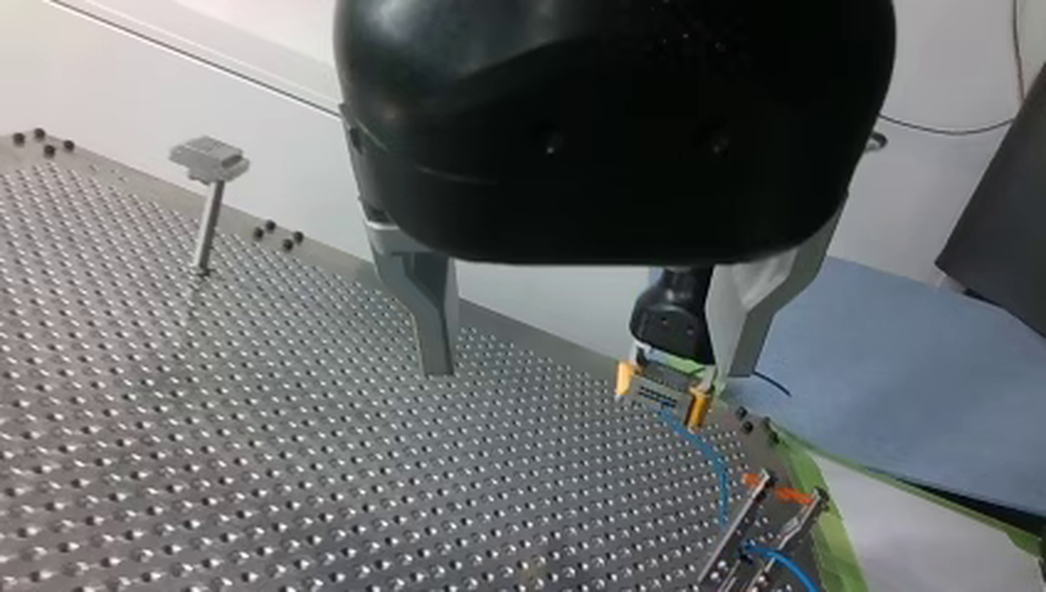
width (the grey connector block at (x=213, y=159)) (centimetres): 3.1
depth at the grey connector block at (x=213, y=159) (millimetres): 548
